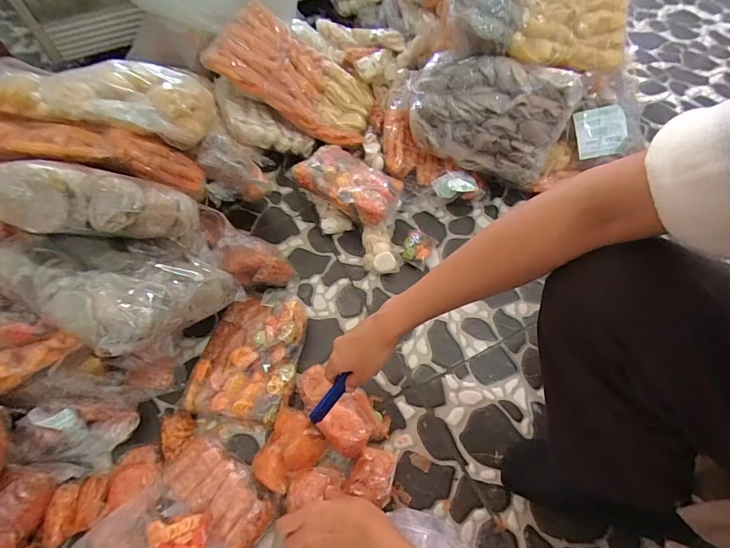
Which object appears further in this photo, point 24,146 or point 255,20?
point 255,20

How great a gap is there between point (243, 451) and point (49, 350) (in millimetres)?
278

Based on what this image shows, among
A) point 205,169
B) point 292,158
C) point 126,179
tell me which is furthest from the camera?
point 292,158

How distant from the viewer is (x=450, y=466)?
1.738ft

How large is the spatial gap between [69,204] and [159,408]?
0.320m

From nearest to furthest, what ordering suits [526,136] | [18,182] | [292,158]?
[18,182] → [526,136] → [292,158]

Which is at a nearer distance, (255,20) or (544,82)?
(544,82)

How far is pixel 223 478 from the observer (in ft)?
1.605

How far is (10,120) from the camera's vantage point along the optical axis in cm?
47.5

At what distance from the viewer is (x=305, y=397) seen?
0.562m

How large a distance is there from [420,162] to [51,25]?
0.862m

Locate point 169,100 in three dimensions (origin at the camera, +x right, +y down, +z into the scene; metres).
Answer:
(-0.245, -0.217, 0.482)

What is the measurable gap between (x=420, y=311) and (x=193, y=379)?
366mm

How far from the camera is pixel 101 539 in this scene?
452 millimetres

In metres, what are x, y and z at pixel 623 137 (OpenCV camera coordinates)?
(0.466, -0.246, 0.694)

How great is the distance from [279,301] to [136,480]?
0.964ft

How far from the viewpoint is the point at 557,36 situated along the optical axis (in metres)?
0.651

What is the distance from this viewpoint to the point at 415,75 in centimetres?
69.6

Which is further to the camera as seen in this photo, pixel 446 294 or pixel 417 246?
pixel 417 246

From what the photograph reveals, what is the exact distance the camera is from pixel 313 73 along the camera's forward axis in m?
0.785

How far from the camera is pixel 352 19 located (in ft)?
3.372

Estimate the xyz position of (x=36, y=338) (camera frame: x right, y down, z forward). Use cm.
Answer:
(-39.7, 7.8, 46.6)

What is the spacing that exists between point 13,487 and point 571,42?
1032 mm
